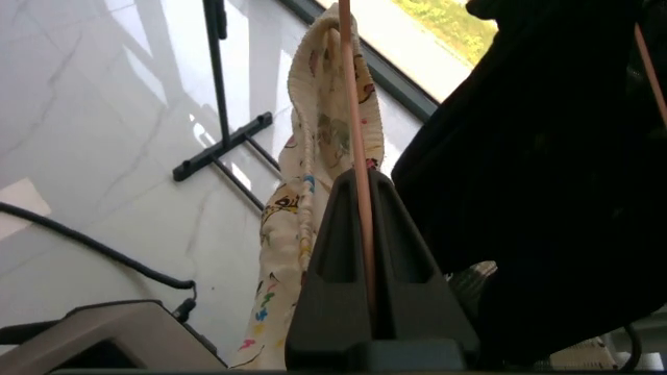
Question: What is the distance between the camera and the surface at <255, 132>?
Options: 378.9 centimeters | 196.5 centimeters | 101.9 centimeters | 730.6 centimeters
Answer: 101.9 centimeters

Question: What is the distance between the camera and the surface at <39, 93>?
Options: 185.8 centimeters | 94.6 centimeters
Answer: 94.6 centimeters

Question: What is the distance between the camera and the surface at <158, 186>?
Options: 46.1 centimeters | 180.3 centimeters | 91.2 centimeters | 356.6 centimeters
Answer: 91.2 centimeters

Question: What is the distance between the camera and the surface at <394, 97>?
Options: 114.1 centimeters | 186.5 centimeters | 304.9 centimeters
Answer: 114.1 centimeters

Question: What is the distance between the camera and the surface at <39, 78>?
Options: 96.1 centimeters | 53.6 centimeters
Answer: 96.1 centimeters

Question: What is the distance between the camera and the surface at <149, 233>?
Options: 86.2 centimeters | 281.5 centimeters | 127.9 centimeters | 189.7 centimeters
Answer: 86.2 centimeters

